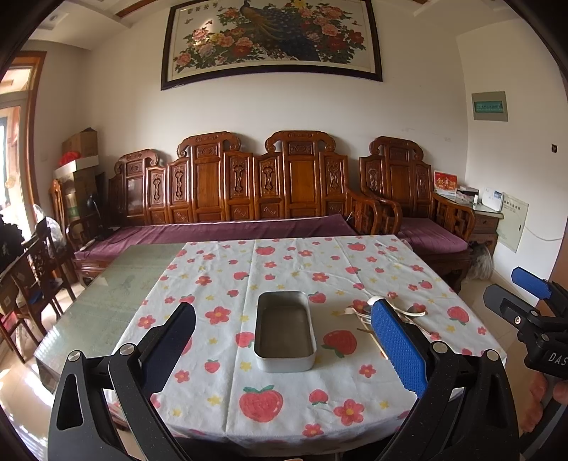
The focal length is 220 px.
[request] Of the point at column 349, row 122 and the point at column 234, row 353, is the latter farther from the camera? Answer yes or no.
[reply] no
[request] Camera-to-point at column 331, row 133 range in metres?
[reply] 1.49 m
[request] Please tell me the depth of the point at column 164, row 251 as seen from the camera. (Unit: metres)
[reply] 0.88 m
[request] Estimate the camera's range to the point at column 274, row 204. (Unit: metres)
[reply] 1.57 m
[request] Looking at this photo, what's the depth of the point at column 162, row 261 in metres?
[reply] 0.80 m
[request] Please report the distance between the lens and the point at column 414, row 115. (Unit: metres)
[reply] 1.39 m
